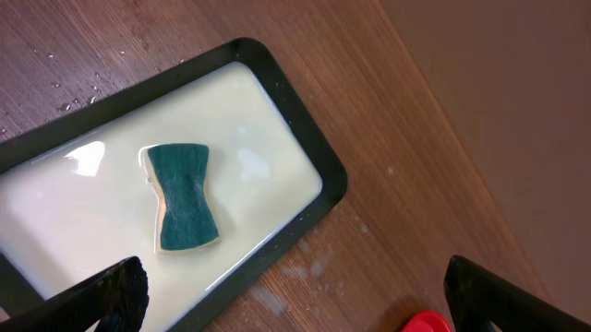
is the green sponge @ [186, 195] behind the dark-rimmed cream tray @ [305, 138] depth-wise
Reply YES or NO.
Answer: NO
What distance is the spot at [459, 230] from the camera at in m? Reply in plain English.
Answer: Looking through the camera, the spot at [459, 230] is about 0.443 meters away.
Please determine whether the spot at [32, 124] is closer to the camera than the spot at [461, 54]. Reply YES or NO.
Answer: YES
Tell me if the spot at [521, 201] is farther away than the spot at [561, 38]. Reply YES or NO.
Answer: YES
How far off is the spot at [402, 136] from whoever took this picture in m? Reply in plain English.
Answer: The estimated depth of the spot at [402, 136] from the camera is 0.421 meters.
What's the range from the camera to the spot at [552, 51] in m? Reply in plain English.
Answer: The spot at [552, 51] lies at roughly 0.335 meters from the camera.
